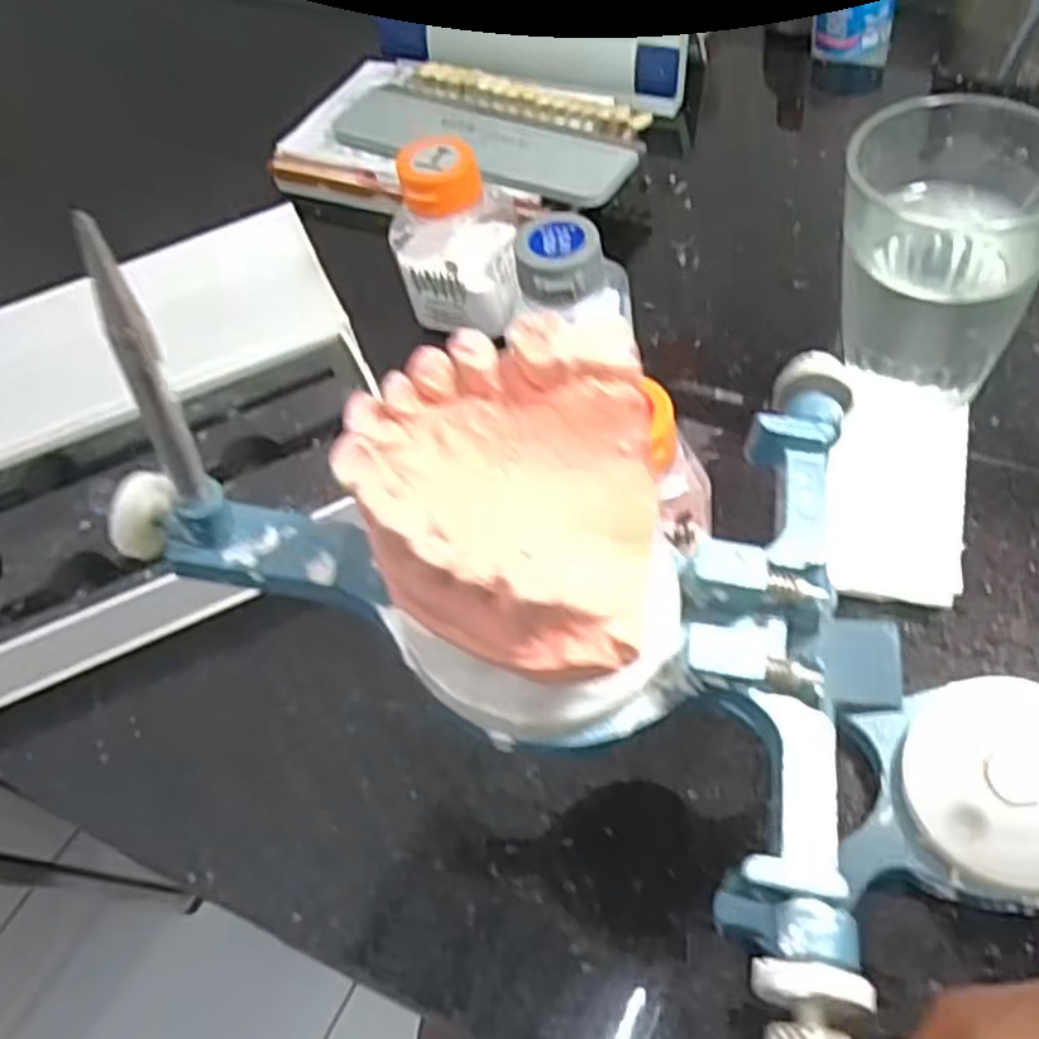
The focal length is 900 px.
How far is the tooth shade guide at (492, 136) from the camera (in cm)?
42.3
